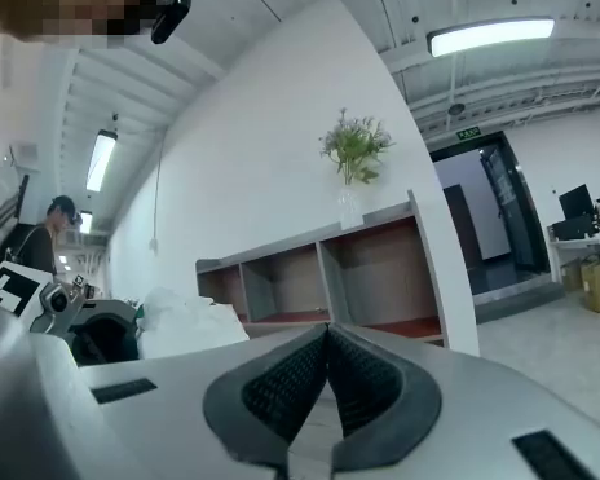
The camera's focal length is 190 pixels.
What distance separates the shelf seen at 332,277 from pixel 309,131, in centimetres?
57

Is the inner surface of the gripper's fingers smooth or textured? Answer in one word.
Textured

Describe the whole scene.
A gripper with two dark fingers points into a bright indoor room with strip lights on the ceiling. Ahead is a low shelf unit with open, empty-looking compartments and a vase of flowers on top. A person in a dark cap stands on the left near some equipment, and there is an open doorway on the right.

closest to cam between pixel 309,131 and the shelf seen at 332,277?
shelf seen at 332,277

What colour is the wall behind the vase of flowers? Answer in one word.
White

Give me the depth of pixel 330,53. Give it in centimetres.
69

